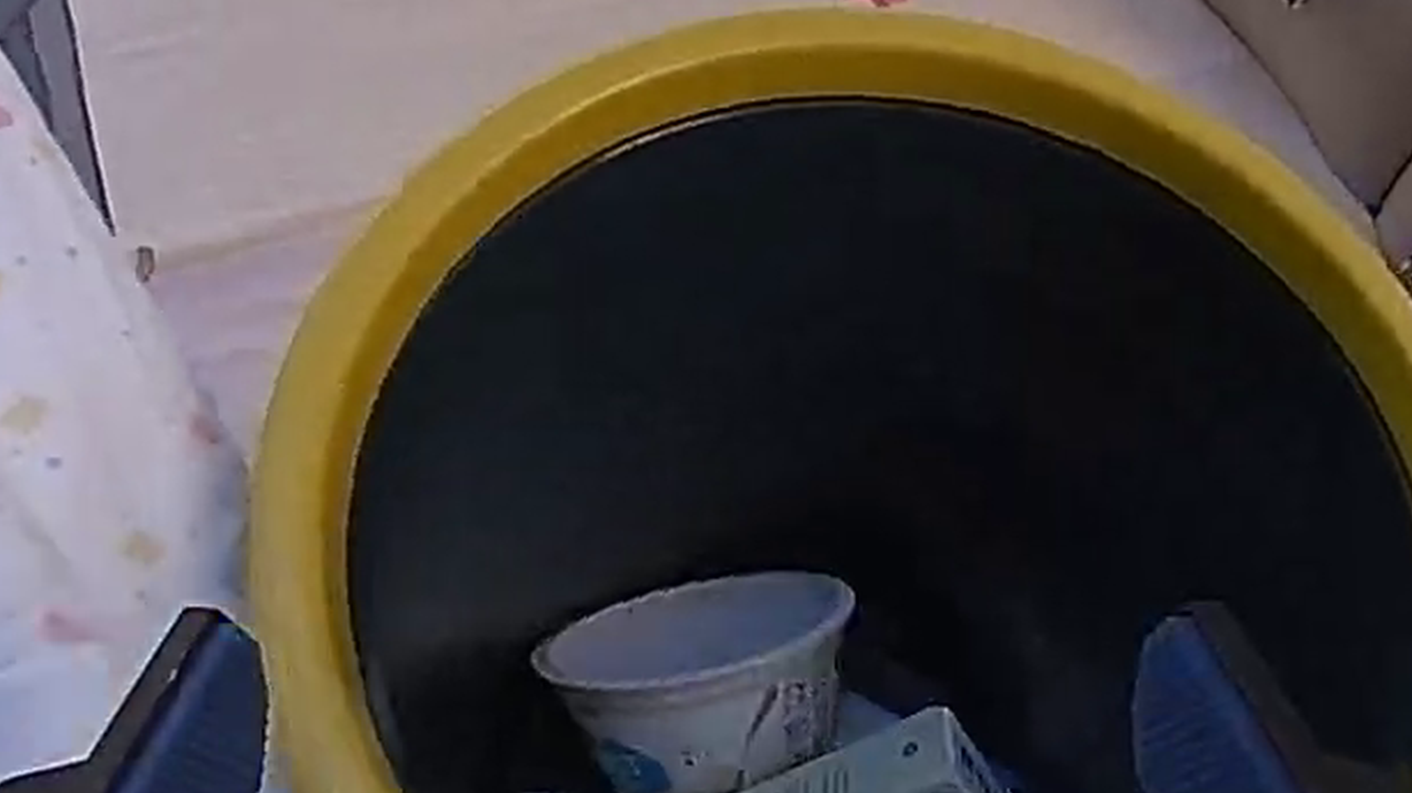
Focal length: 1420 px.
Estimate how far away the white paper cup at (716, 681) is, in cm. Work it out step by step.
Real size: about 7.7 cm
Edges: (585, 735), (847, 628)
Size in pixels = sqrt((847 - 585)^2 + (735 - 628)^2) = 283 px
Depth = focal length * real size / size in pixels = 1420 * 7.7 / 283 = 38.6 cm
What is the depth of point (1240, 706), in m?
0.095
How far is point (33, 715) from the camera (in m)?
0.151
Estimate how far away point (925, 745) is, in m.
0.342
